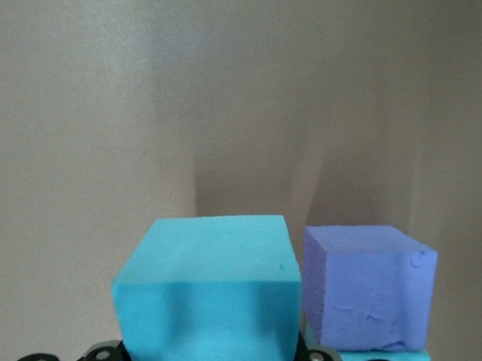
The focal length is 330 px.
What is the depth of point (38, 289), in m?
0.223
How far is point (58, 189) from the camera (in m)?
0.210
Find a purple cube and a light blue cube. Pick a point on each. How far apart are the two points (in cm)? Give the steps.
Purple cube: pixel (365, 288), depth ≈ 18.0 cm
Light blue cube: pixel (207, 301), depth ≈ 10.7 cm
Offset across the image ≈ 8.0 cm
Depth offset = 18.0 - 10.7 = 7.3 cm
Distance = sqrt(offset across the image^2 + depth offset^2) = sqrt(8.0^2 + 7.3^2) = 10.8 cm
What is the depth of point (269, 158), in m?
0.217
